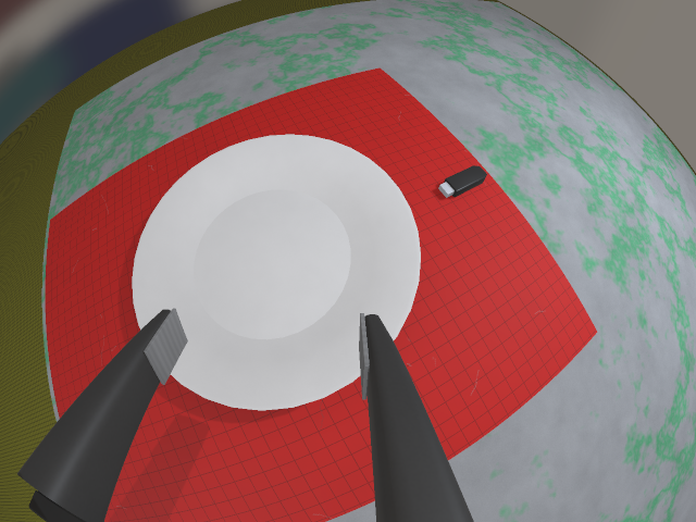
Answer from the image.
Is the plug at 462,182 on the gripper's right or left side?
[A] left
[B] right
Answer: B
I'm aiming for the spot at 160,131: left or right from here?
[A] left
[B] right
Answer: A
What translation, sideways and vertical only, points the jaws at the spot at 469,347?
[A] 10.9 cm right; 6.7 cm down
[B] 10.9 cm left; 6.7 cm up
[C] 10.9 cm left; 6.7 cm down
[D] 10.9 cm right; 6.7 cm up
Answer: A
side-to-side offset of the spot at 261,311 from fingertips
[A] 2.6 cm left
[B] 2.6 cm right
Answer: A
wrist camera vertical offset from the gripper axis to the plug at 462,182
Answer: 1.9 cm up.
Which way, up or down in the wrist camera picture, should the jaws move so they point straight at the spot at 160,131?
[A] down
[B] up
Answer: B
